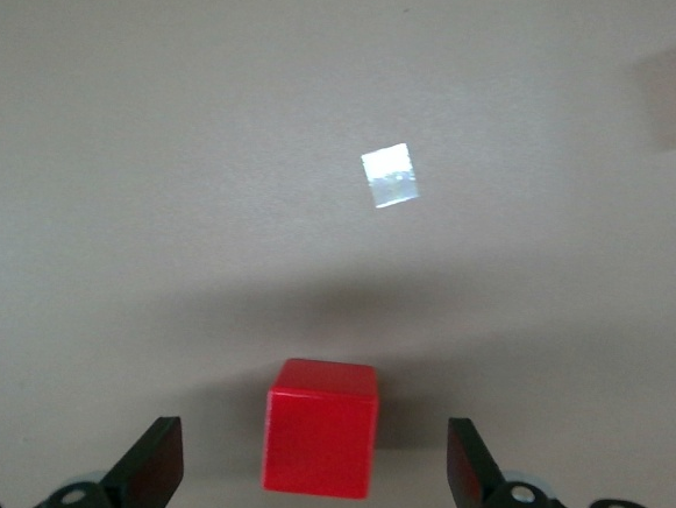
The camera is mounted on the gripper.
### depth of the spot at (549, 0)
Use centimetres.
Its depth is about 24 cm.

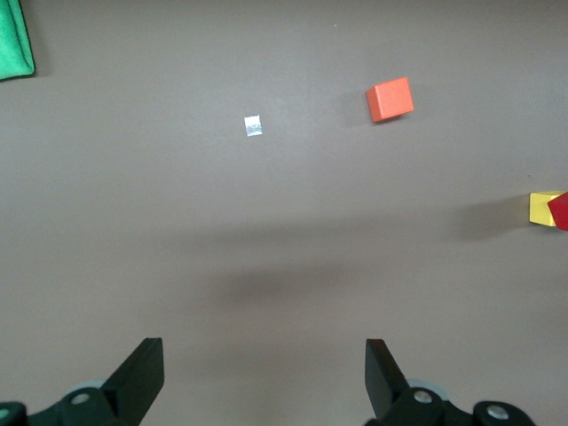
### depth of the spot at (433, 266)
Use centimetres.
Its depth is about 59 cm.

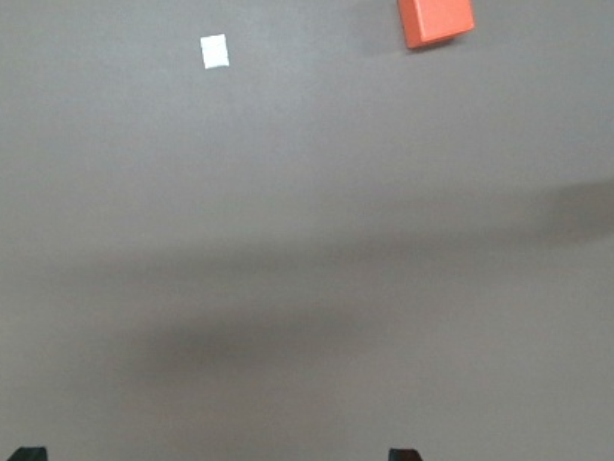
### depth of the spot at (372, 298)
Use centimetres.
Its depth is about 62 cm.

